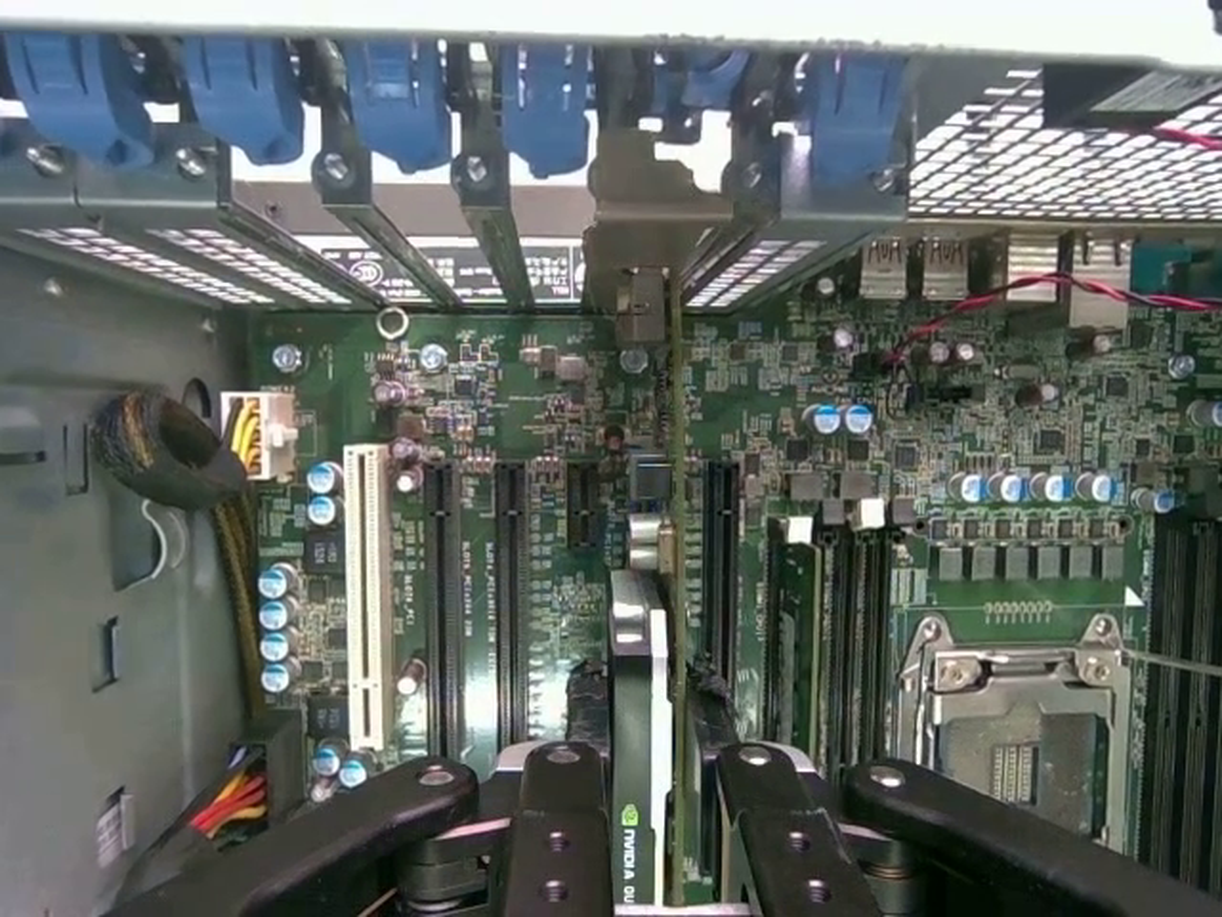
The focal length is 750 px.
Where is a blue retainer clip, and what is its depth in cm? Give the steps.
Position in the image: (392, 86)
Edges: (351, 111), (442, 96)
Size in the image = √((442 - 351)² + (111 - 96)²) = 92 px
Physical size ≈ 1.2 cm
Depth = focal length · physical size / size in the image = 750 · 1.2 / 92 = 9.8 cm
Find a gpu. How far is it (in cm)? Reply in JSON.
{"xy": [640, 707], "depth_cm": 14.2}
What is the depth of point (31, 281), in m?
0.137
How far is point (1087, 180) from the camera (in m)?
0.157
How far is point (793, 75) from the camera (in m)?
0.104
